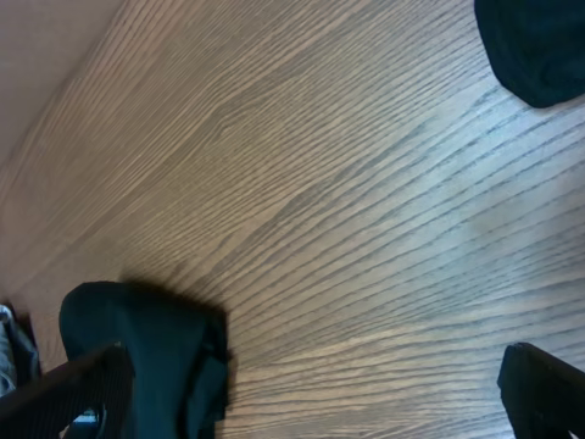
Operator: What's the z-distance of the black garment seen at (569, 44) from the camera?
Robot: 7.4 inches
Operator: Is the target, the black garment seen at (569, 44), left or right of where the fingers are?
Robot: right
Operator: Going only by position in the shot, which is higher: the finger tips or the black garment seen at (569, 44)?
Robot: the black garment seen at (569, 44)
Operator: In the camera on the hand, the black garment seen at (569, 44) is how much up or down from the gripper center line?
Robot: 2.7 inches up
